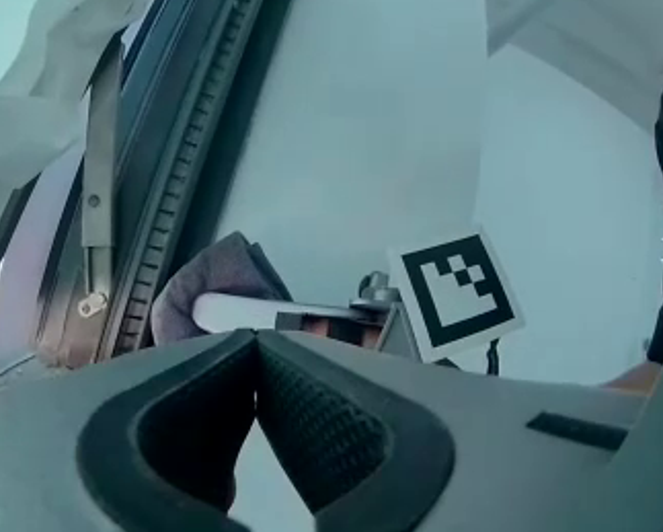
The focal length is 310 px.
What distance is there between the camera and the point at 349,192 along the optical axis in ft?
0.985

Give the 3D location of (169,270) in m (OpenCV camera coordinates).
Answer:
(-0.139, 0.009, 0.248)

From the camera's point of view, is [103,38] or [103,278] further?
[103,278]

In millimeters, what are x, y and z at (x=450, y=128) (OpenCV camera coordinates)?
(133, -138, 311)

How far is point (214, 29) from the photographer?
8.38 inches

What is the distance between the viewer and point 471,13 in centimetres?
30.7

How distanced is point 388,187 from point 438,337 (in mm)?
177

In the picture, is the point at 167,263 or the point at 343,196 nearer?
the point at 167,263

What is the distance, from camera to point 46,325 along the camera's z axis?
0.236m

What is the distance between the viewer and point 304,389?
89 mm

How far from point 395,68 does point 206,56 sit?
0.204 m

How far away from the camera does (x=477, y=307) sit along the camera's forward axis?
175 millimetres

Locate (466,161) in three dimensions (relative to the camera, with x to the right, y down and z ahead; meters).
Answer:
(0.147, -0.103, 0.316)

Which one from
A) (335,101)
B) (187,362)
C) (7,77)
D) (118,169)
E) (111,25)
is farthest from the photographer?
(335,101)

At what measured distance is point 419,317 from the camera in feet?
0.558

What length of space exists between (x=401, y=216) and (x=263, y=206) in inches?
5.31

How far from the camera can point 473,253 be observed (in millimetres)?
184

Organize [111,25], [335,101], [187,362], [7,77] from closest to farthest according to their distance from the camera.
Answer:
[187,362] → [7,77] → [111,25] → [335,101]

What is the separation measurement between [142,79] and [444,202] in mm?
330

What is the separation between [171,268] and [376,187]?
20.9 centimetres

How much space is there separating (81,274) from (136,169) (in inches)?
4.58

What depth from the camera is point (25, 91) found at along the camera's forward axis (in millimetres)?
126
